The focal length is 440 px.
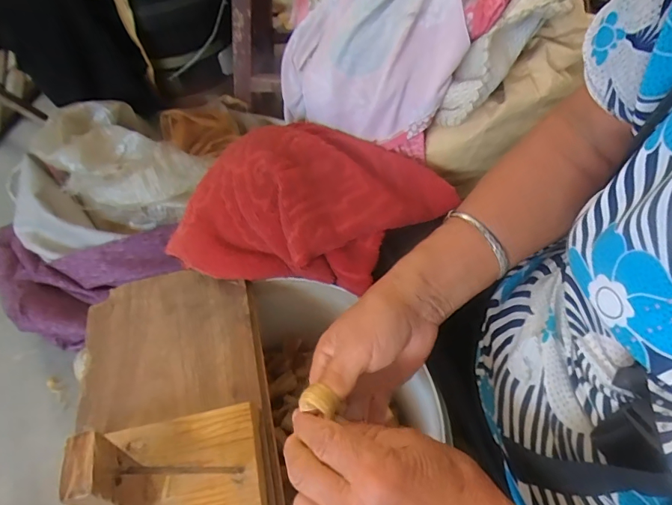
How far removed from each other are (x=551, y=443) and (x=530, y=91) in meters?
0.305

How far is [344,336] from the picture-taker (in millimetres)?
305

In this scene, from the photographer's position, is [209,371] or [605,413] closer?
[605,413]

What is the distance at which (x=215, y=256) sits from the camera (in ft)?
1.429

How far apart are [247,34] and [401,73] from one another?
1.584ft

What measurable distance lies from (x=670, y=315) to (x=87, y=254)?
731 millimetres

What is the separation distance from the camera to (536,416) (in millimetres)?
294

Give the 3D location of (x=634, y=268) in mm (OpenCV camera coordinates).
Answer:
(150, 8, 220)

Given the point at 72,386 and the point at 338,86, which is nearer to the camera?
the point at 338,86

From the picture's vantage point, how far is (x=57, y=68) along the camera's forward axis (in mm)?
770

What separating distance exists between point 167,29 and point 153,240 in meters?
0.376

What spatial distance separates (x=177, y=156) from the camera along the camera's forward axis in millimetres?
678

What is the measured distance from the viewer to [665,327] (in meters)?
0.211

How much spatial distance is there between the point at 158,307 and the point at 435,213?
28.8cm

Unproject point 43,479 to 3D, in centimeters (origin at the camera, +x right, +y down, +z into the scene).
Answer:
(-42.8, 33.1, 64.0)

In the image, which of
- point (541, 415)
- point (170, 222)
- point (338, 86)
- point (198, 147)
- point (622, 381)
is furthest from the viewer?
point (198, 147)

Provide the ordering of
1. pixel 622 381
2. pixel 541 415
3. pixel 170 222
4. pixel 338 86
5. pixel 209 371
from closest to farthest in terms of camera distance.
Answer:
pixel 622 381, pixel 541 415, pixel 209 371, pixel 338 86, pixel 170 222

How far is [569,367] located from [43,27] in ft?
2.807

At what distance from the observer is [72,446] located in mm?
242

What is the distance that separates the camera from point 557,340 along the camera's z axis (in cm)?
28.9

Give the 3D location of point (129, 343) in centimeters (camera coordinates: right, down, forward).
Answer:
(-19.2, 8.5, 40.9)

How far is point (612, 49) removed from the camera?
0.256 m

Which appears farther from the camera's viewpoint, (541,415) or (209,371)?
(209,371)
